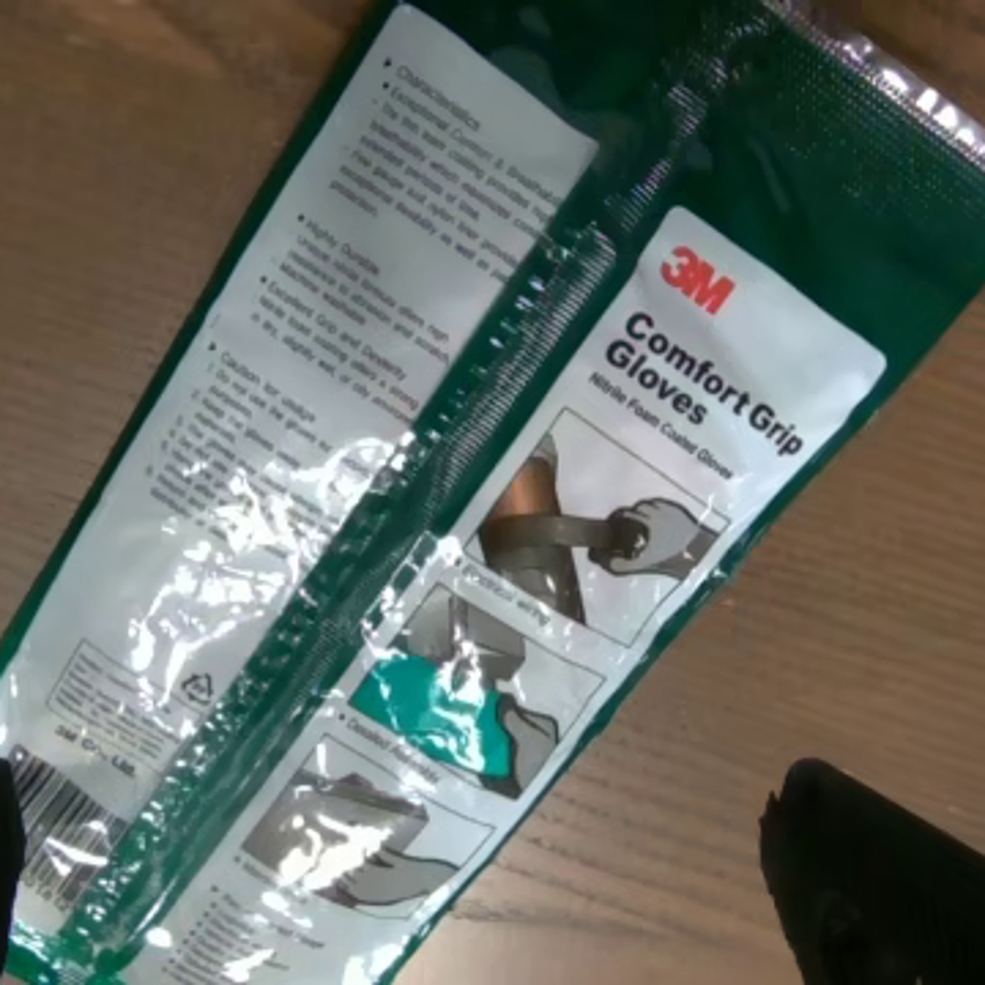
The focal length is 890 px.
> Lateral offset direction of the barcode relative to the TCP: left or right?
left
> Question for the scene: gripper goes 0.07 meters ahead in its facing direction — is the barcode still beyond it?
Yes.
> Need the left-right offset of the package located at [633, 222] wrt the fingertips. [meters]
right 0.050
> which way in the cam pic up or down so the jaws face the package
up
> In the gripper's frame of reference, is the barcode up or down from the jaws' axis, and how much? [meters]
down 0.103
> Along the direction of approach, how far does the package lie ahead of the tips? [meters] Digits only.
0.114
